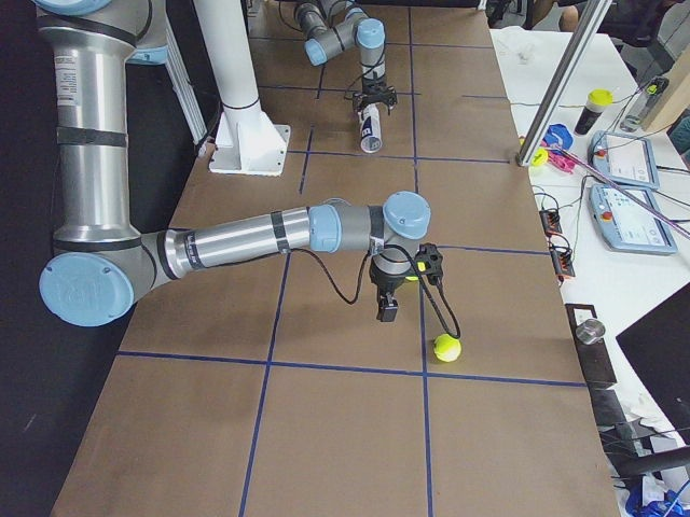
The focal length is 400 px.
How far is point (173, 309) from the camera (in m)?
1.110
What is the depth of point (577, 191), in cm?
150.7
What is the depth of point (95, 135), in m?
0.550
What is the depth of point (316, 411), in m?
0.954
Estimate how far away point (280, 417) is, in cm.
94.7
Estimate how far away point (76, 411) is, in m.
1.041
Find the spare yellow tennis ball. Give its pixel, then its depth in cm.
(539, 156), 155.1 cm
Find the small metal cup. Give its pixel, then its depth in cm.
(589, 332), 107.4 cm
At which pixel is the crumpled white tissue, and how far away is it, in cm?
(519, 45), 210.3 cm
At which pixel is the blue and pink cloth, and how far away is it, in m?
(560, 135), 1.677 m
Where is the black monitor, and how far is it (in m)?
(658, 343), 0.881 m
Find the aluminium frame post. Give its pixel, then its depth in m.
(592, 16), 1.015 m
